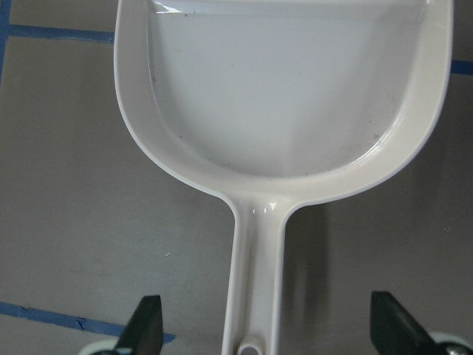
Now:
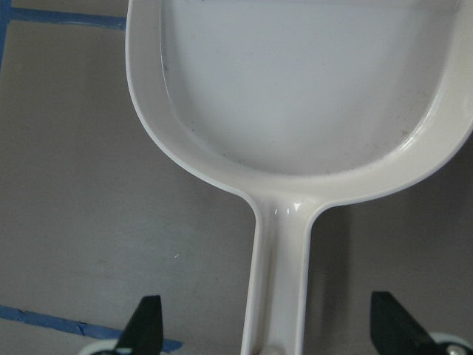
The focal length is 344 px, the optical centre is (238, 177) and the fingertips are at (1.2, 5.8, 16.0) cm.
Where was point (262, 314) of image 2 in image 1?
[244, 306]
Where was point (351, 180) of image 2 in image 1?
[327, 181]
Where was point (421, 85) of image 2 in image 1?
[390, 91]
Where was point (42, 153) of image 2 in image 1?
[40, 160]
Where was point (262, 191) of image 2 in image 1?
[241, 192]
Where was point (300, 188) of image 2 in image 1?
[277, 189]
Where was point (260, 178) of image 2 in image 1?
[242, 180]
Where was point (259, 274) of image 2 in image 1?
[238, 269]
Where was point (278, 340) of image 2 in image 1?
[258, 329]
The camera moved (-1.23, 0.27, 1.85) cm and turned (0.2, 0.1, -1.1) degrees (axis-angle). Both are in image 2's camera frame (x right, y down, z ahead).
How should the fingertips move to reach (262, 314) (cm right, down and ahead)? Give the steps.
In image 1: (244, 306)
Lens distortion: small
With the camera's turn undone = (244, 306) rotated by (-0.2, -0.1, 1.1) degrees = (241, 307)
Shift in x = 241 - 262 = -21 px
Pixels from centre = 241 - 238 = 3 px
Depth = (focal length × move right - pixels from centre × move ahead) / shift = (344 × (-1.23) - 3 × 1.85) / (-21) = (-423.12 - 5.55) / (-21) = -428.67 / (-21) = 20.4 cm
Right of the camera = (x - centre x) × depth / focal length = (262 - 238) × 20.4 / 344 = 1.4 cm
Down from the camera = (y - centre y) × depth / focal length = (314 - 177) × 20.4 / 344 = 8.1 cm
Offset = (right, down, depth) - fingertips = (1.4, 8.1, 20.4) - (1.2, 5.8, 16.0) = (0.2, 2.3, 4.4) cm
Would the fingertips close on that exact spot? no
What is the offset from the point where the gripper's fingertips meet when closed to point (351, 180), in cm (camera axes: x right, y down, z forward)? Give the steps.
In image 1: (327, 181)
Lens distortion: small
With the camera's turn undone = (327, 181) rotated by (-0.2, -0.1, 1.1) degrees = (326, 184)
Shift in x = 326 - 351 = -25 px
Pixels from centre = 326 - 238 = 88 px
Depth = (focal length × move right - pixels from centre × move ahead) / shift = (344 × (-1.23) - 88 × 1.85) / (-25) = (-423.12 - 162.8) / (-25) = -585.92 / (-25) = 23.4 cm
Right of the camera = (x - centre x) × depth / focal length = (351 - 238) × 23.4 / 344 = 7.7 cm
Down from the camera = (y - centre y) × depth / focal length = (180 - 177) × 23.4 / 344 = 0.2 cm
Offset = (right, down, depth) - fingertips = (7.7, 0.2, 23.4) - (1.2, 5.8, 16.0) = (6.5, -5.6, 7.4) cm
Would the fingertips close on that exact spot? no
